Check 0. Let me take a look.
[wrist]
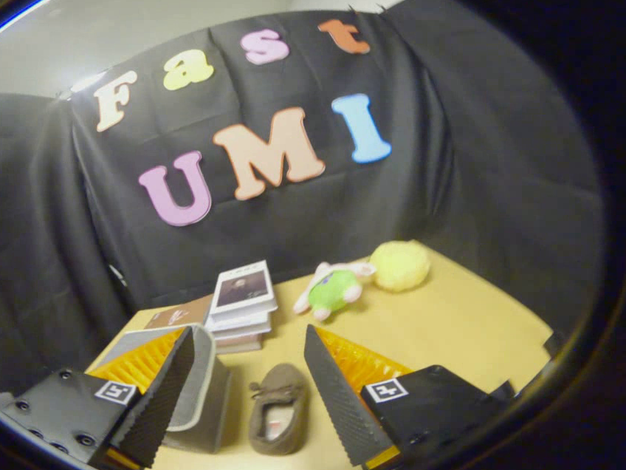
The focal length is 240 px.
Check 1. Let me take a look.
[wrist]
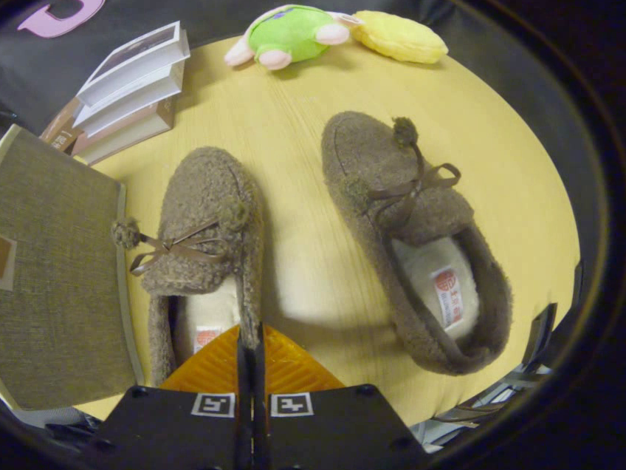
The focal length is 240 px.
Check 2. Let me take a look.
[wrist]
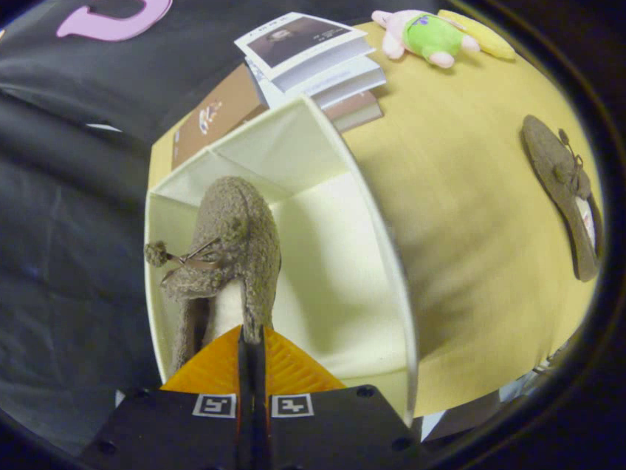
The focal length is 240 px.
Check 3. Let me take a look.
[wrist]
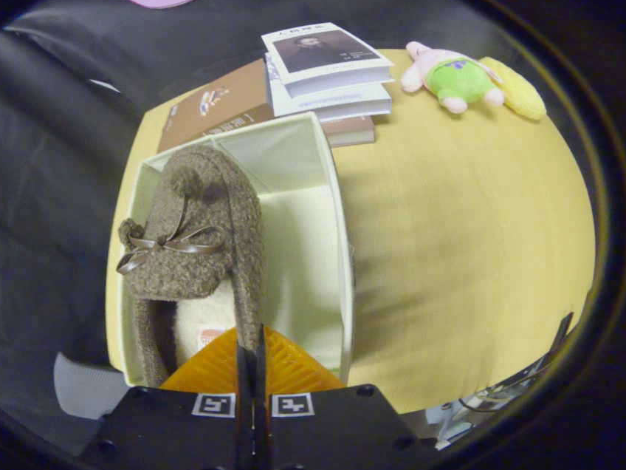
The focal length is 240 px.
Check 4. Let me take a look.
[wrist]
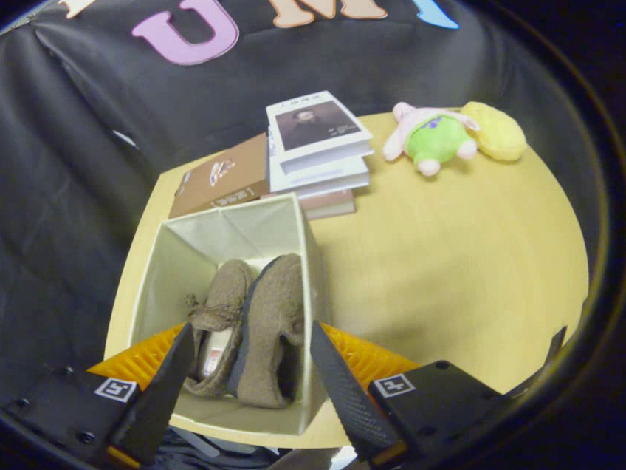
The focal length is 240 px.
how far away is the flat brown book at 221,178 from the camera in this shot Approx. 485 mm.
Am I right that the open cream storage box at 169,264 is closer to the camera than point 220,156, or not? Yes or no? Yes.
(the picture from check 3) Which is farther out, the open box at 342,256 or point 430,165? Point 430,165.
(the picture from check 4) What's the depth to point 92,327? Approx. 429 mm.
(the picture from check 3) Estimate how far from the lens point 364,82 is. Approx. 286 mm.
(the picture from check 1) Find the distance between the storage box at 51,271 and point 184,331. Approx. 124 mm.
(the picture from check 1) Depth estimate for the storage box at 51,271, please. Approx. 99 mm.
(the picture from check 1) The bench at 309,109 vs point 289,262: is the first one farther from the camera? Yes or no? Yes.
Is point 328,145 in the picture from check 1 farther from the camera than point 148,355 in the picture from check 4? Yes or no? Yes.
